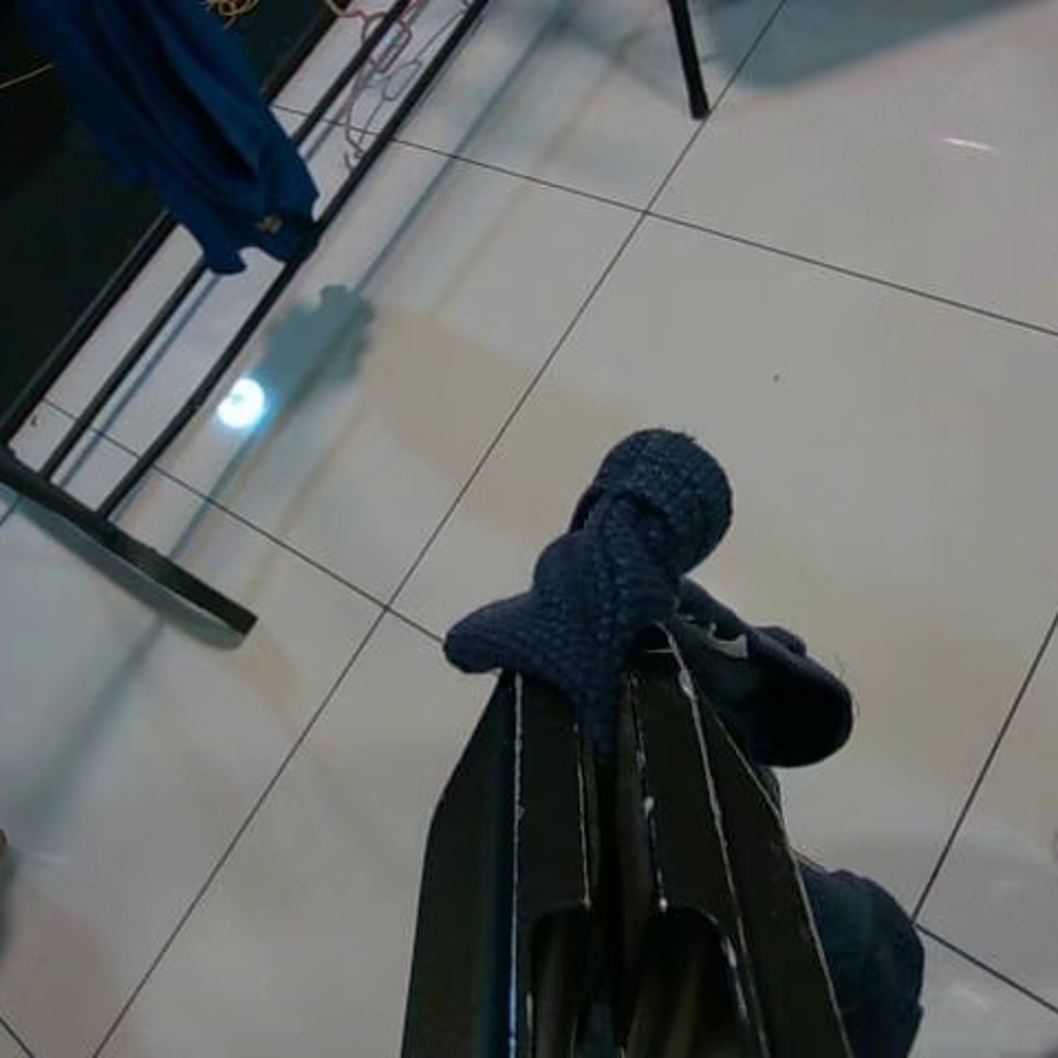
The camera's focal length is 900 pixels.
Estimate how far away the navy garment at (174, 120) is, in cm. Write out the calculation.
Real size ≈ 15.9 cm
Edge pixels: (110, 158), (253, 75)
Apparent size = sqrt((253 - 110)^2 + (158 - 75)^2) = 165 px
Depth = focal length * real size / apparent size = 900 * 15.9 / 165 = 86.7 cm
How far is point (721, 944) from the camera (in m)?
0.07
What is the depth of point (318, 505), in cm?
104.8
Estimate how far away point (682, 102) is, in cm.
112.5
